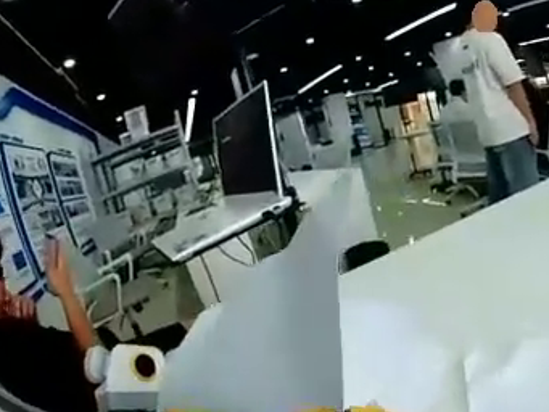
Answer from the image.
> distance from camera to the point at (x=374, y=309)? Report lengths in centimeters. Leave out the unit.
44.0
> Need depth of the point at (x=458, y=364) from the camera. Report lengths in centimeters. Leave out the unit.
27.4
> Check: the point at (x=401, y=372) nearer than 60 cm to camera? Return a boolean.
true
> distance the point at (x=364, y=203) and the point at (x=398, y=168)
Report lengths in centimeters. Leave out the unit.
313.1
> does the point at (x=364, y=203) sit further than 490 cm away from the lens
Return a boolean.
false
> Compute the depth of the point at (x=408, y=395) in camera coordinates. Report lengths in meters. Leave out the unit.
0.262
